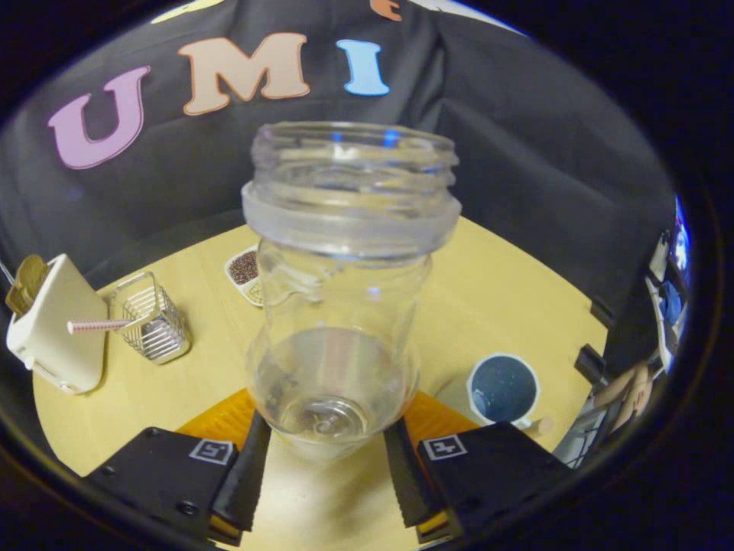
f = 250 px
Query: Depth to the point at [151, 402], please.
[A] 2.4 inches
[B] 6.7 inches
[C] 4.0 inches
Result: B
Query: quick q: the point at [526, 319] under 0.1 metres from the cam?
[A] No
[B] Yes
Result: A
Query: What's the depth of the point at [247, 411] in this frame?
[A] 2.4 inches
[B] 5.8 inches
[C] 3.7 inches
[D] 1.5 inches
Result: C
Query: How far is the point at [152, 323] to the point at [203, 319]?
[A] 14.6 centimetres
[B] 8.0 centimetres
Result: B
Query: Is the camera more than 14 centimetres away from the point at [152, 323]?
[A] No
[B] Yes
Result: B
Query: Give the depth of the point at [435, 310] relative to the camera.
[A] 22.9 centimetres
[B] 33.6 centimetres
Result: B
